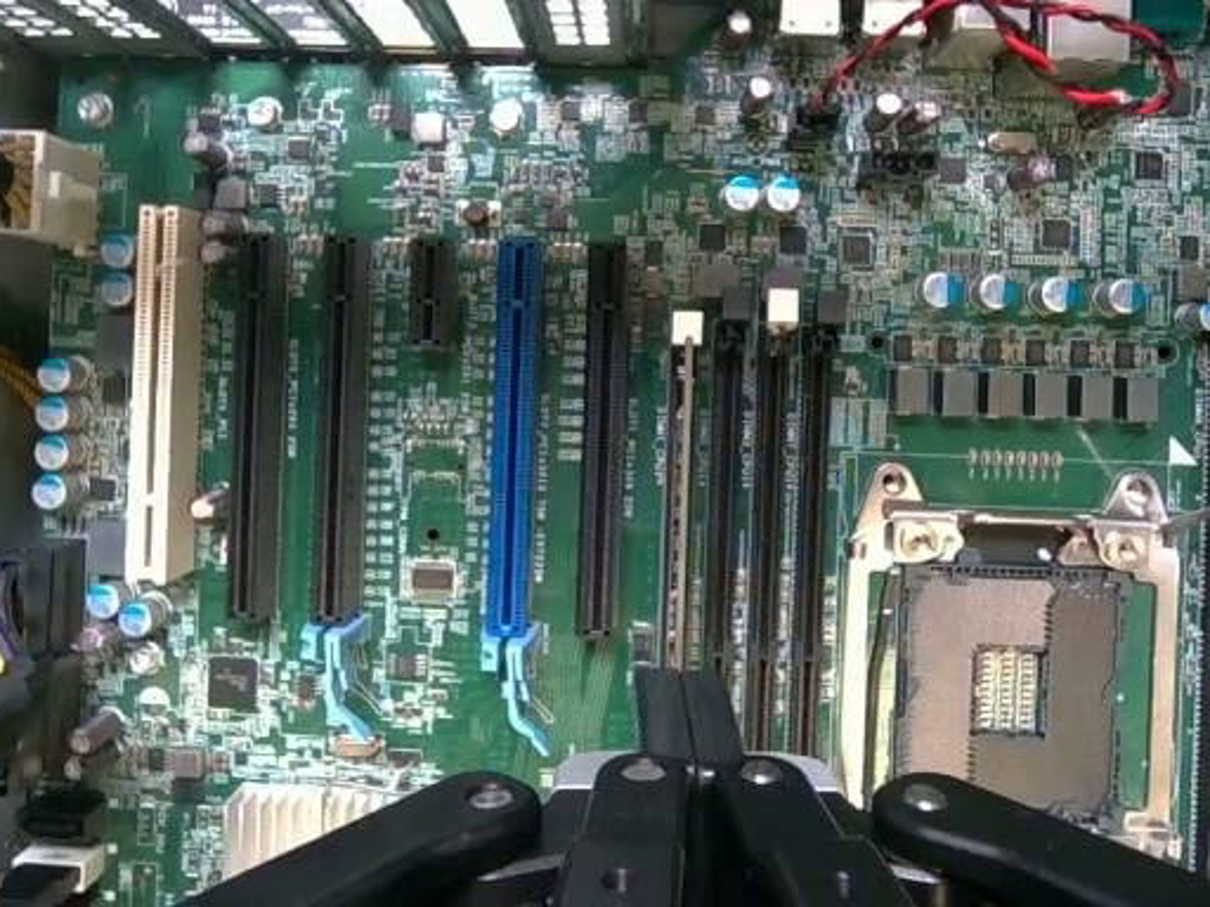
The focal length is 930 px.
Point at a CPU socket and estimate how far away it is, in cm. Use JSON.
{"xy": [1012, 657], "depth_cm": 21.4}
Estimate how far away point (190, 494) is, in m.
0.218
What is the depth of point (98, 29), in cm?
20.8
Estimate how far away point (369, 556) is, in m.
0.221
